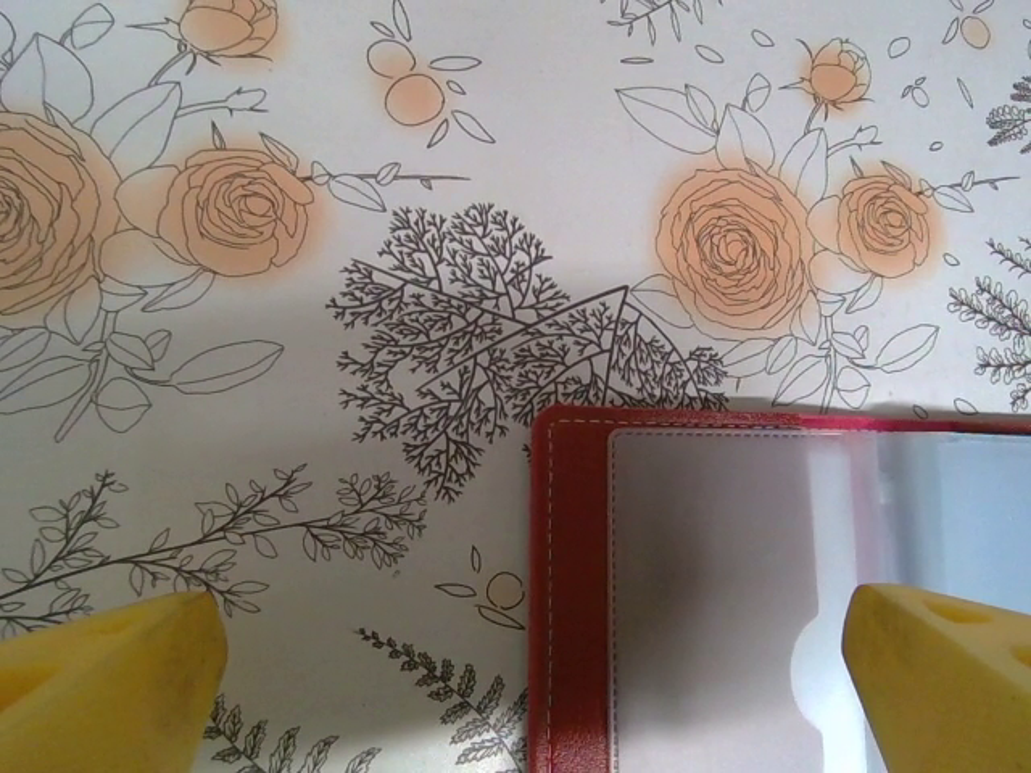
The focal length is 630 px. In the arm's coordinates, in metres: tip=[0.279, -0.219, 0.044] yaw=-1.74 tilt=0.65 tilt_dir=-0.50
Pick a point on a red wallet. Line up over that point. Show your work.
Red wallet: pixel (846, 459)
Going straight down, the gripper lands at: (495, 587)
Error right in the image ≈ 0.081 m
Error up in the image ≈ 0.024 m
Image right, in the arm's axes = (cos(yaw), sin(yaw)) = (cos(-1.74), sin(-1.74)) = (-0.168, -0.986)
Image up, in the arm's axes = (-sin(yaw), cos(yaw)) = (0.986, -0.168)
Move = error right * image right + error up * image up = 0.081 * (-0.168, -0.986) + 0.024 * (0.986, -0.168) = (0.010, -0.084) m
New position = tip + move = (0.279, -0.219) + (0.010, -0.084) = (0.289, -0.303) m
Distance to move = sqrt(0.010^2 + (-0.084)^2) = 0.085 m
Already lined up (within 0.02 m)? 0.085 >= 0.02, so no
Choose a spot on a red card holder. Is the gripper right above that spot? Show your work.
Red card holder: pixel (571, 603)
Going straight down, the gripper lands at: (495, 587)
Error right in the image ≈ 0.014 m
Error up in the image ≈ -0.004 m
Image right, in the arm's axes = (cos(yaw), sin(yaw)) = (cos(-1.74), sin(-1.74)) = (-0.168, -0.986)
Image up, in the arm's axes = (-sin(yaw), cos(yaw)) = (0.986, -0.168)
Move = error right * image right + error up * image up = 0.014 * (-0.168, -0.986) + (-0.004) * (0.986, -0.168) = (-0.006, -0.013) m
New position = tip + move = (0.279, -0.219) + (-0.006, -0.013) = (0.273, -0.232) m
Distance to move = sqrt((-0.006)^2 + (-0.013)^2) = 0.014 m
Lined up (within 0.02 m)? 0.014 < 0.02, so yes
